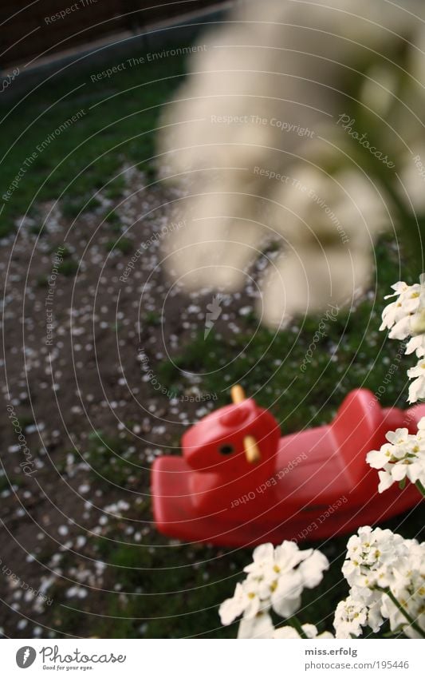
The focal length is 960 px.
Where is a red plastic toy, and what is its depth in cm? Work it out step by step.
Position in the image: (278, 475)
Opposite edges: (154, 494), (415, 432)
Size in the image = √((415 - 154)² + (494 - 432)²) = 268 px
Actual size ≈ 68.0 cm
Distance from the camera = focal length · actual size / size in the image = 960 · 68.0 / 268 = 243.6 cm
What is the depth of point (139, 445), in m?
2.963
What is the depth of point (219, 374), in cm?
313.9
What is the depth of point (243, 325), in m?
3.308
